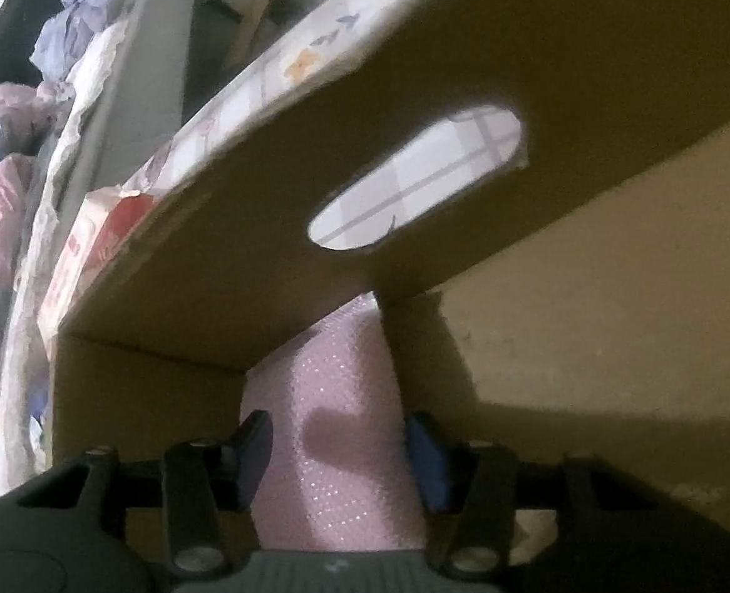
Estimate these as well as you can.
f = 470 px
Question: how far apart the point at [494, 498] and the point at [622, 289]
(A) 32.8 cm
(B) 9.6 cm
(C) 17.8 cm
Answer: B

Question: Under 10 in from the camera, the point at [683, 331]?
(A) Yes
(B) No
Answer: A

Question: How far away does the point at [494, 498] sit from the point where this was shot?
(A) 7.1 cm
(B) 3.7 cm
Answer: A

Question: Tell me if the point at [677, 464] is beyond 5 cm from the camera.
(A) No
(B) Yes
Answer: B

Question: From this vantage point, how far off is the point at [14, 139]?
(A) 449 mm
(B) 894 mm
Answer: B

